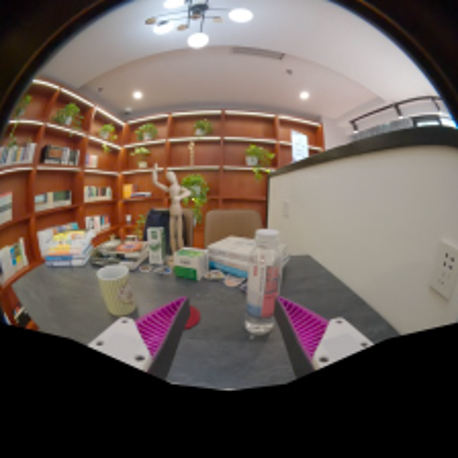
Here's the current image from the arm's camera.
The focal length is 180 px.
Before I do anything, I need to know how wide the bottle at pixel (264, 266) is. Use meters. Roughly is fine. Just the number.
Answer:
0.05
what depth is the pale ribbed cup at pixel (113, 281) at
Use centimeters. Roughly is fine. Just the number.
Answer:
30
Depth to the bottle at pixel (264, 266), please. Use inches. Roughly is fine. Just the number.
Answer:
11
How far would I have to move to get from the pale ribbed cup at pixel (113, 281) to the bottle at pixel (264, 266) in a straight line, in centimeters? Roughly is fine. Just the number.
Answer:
30
